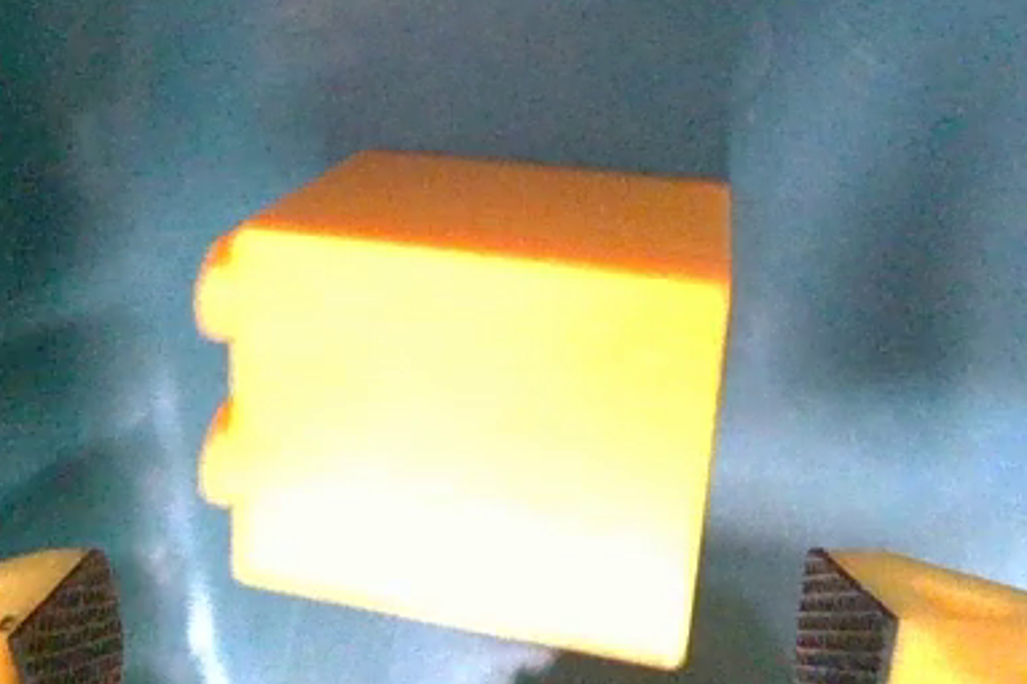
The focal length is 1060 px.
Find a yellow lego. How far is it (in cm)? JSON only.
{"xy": [462, 435], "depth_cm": 8.2}
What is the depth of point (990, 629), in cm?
7.3
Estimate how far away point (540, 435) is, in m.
0.08
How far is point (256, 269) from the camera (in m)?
0.08
